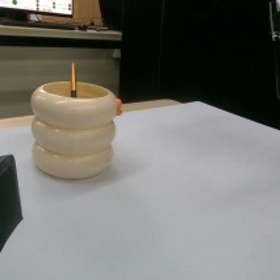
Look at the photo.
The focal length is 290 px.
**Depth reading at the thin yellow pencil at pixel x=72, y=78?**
0.363 m.

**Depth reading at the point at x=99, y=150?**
0.337 m.

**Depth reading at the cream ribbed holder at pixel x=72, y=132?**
0.311 m.

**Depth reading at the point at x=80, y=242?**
0.248 m.

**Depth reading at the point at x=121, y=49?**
1.460 m.

